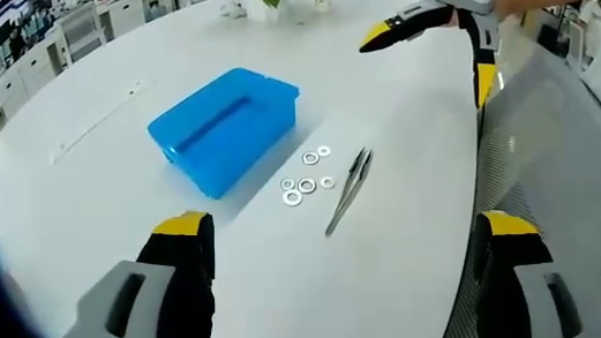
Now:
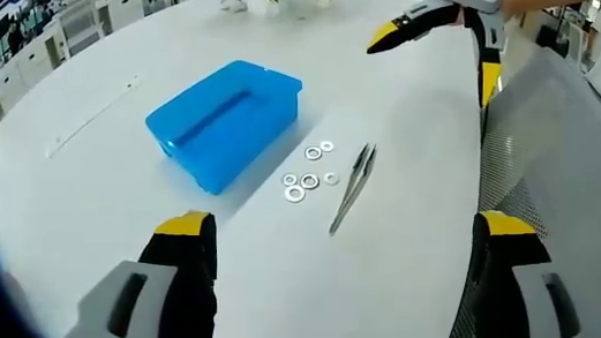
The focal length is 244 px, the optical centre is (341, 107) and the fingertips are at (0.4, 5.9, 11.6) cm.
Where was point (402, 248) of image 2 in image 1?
[397, 250]
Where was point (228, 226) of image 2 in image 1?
[229, 229]
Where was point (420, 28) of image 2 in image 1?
[414, 28]
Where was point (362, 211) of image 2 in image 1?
[359, 214]
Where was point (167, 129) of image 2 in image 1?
[169, 136]
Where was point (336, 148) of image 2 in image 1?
[333, 153]
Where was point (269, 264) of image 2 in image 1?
[267, 266]
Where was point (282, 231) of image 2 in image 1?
[280, 233]
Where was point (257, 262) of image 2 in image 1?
[256, 263]
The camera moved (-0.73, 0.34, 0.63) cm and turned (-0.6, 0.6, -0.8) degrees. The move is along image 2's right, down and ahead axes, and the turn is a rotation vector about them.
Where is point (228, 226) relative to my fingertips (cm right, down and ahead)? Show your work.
Match in image 1: (229, 229)
Lens distortion: too large to triangulate
Depth by eye ≈ 18.9 cm
Right of the camera ≈ -10.5 cm
Down from the camera ≈ 11.1 cm
From the fingertips = (right, down, depth) - fingertips = (-10.5, 11.1, 18.9) - (0.4, 5.9, 11.6) = (-10.9, 5.2, 7.3) cm
If I closed now, would that point be between the fingertips? no
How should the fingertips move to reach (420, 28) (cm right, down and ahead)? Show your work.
Match in image 1: (414, 28)
Lens distortion: small
Without the rotation = (414, 28) rotated by (0.6, -0.6, 0.8) degrees = (413, 26)
Disparity in x = 413 - 420 = -7 px, too small to triangulate
Depth by eye ≈ 27.9 cm
Right of the camera ≈ 9.7 cm
Down from the camera ≈ -9.8 cm
From the fingertips = (right, down, depth) - fingertips = (9.7, -9.8, 27.9) - (0.4, 5.9, 11.6) = (9.3, -15.7, 16.3) cm
If I closed now, would that point be between the fingertips? no
